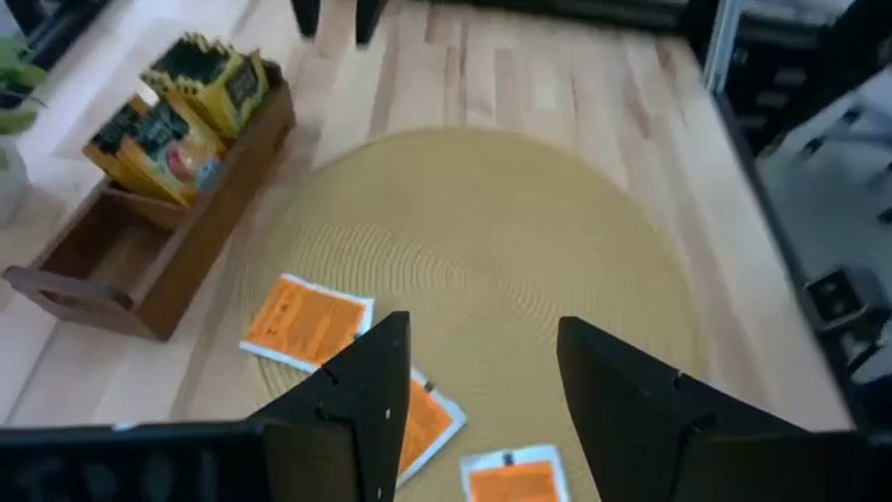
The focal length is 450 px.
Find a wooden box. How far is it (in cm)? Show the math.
Position in the image: (137, 229)
Edge pixels: (68, 320), (293, 115)
Size in pixels = sqrt((293 - 68)^2 + (320 - 115)^2) = 304 px
Actual size: about 24.3 cm
Depth = focal length * actual size / size in pixels = 450 * 24.3 / 304 = 36.0 cm
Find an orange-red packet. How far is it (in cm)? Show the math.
Position in the image: (311, 320)
Edge pixels: (295, 366), (321, 286)
Size in pixels = sqrt((321 - 295)^2 + (366 - 286)^2) = 84 px
Actual size: about 6.2 cm
Depth = focal length * actual size / size in pixels = 450 * 6.2 / 84 = 33.2 cm
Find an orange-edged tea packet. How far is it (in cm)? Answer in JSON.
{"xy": [435, 419], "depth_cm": 30.3}
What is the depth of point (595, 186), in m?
0.45
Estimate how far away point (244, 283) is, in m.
0.34
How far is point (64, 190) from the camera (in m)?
0.37
